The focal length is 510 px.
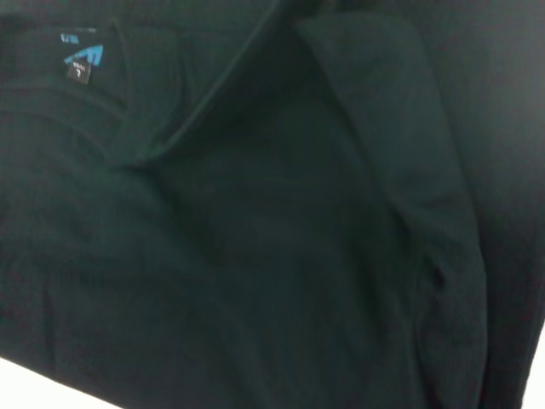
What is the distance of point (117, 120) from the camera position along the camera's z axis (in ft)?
1.000

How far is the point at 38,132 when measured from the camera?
1.072 ft

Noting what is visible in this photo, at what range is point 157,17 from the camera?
320 millimetres

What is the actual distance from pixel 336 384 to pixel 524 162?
4.74 inches

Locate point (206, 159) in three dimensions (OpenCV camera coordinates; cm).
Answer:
(-3.8, -2.5, 27.5)

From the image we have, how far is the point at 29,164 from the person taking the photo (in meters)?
0.321

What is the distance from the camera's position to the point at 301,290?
9.26 inches

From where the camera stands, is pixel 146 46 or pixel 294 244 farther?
pixel 146 46

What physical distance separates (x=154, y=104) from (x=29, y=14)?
0.491ft

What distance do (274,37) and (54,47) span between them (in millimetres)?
166

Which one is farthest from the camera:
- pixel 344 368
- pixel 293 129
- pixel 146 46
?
pixel 146 46

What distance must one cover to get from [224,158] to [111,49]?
0.391 feet

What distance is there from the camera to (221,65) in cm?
28.8

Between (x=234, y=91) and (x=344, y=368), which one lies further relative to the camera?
(x=234, y=91)

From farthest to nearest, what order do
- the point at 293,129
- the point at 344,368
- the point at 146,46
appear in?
1. the point at 146,46
2. the point at 293,129
3. the point at 344,368

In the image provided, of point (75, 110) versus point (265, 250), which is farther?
point (75, 110)

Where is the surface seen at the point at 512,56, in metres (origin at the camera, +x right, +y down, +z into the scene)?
(0.101, -0.064, 0.225)

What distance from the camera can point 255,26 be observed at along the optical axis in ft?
0.940

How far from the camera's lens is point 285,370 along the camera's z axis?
0.228 m

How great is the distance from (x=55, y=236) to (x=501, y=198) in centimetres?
23.2

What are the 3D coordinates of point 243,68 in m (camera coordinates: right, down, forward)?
(-0.018, -0.073, 0.273)

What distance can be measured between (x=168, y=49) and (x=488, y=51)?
178 millimetres

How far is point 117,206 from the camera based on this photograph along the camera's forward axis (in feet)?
0.925
